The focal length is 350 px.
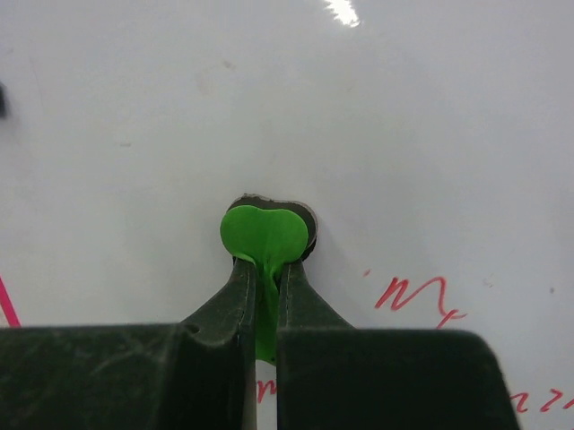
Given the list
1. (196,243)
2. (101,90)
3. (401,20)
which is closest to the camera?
(401,20)

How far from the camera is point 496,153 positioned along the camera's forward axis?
0.421 feet

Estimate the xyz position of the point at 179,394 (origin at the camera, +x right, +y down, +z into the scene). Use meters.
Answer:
(-0.012, 0.019, 0.037)

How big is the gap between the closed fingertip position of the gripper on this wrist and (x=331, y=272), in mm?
25

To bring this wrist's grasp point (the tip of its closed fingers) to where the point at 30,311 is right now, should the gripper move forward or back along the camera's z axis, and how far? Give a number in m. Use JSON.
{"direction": "forward", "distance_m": 0.027}

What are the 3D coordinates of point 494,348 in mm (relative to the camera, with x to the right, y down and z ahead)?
(95, 61, 161)

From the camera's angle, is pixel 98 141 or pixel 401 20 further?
pixel 98 141

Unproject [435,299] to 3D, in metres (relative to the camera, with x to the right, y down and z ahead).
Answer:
(0.064, 0.036, 0.154)

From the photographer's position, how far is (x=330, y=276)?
15.4 cm

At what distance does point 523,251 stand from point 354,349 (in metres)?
0.14

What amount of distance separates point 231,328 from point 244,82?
9.0 cm

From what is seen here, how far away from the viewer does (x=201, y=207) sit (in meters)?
0.15

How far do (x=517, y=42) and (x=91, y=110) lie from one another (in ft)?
0.51

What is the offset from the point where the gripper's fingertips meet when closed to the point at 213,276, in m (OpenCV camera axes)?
(-0.028, 0.007, 0.011)

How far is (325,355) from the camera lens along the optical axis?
32 mm

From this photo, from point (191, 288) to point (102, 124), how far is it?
0.08 metres

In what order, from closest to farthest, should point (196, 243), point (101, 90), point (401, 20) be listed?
point (401, 20)
point (101, 90)
point (196, 243)

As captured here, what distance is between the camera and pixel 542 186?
131 mm

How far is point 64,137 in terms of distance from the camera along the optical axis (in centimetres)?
14.2

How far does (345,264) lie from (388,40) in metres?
0.09

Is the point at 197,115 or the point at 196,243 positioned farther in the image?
the point at 196,243

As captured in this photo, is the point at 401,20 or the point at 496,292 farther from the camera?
the point at 496,292

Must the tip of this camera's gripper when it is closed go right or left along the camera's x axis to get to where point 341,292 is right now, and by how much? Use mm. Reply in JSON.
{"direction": "right", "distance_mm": 29}

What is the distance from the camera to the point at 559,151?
0.13 meters

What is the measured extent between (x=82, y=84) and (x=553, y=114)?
172mm

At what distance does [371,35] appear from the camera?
0.12 m

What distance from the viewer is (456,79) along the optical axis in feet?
0.39
